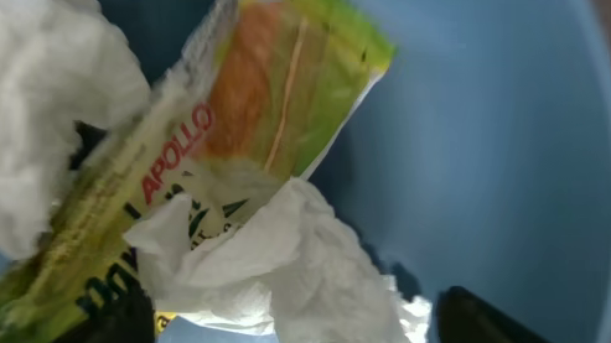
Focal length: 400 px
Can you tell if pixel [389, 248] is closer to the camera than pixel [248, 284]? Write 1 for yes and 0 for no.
0

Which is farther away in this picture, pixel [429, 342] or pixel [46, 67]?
Pixel [429, 342]

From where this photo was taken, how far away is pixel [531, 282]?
112 millimetres

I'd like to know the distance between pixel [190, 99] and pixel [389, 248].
81 millimetres

